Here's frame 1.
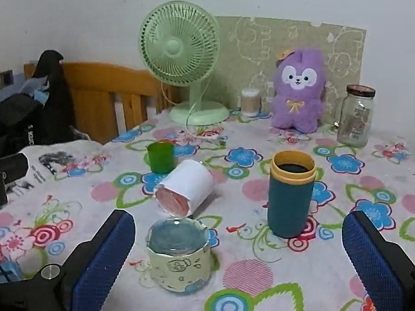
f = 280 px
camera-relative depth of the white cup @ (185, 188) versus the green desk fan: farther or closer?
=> Closer.
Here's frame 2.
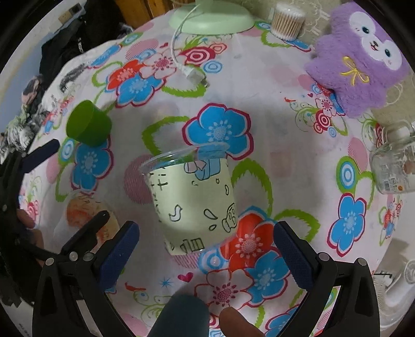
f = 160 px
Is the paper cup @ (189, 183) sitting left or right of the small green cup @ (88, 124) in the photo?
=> Right.
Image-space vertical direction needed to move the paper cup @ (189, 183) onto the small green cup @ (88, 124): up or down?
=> Up.
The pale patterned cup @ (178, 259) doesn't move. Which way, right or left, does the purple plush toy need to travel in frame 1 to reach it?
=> Left.
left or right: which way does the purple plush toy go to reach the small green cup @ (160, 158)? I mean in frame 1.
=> Left.
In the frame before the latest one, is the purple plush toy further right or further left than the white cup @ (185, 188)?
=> Right.
